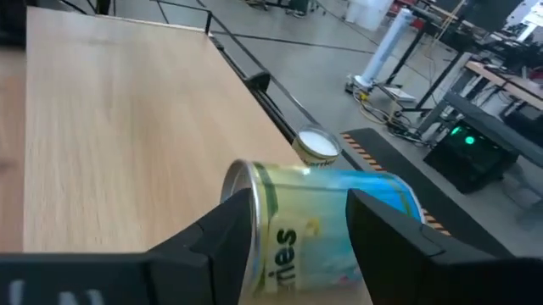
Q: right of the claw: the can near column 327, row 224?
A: yes
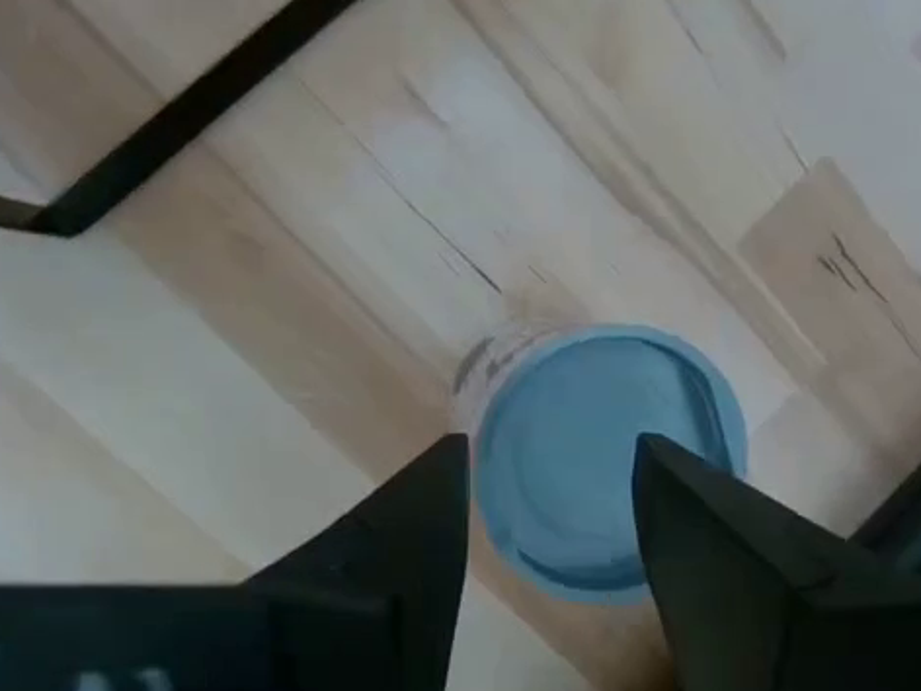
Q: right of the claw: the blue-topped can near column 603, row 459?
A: yes
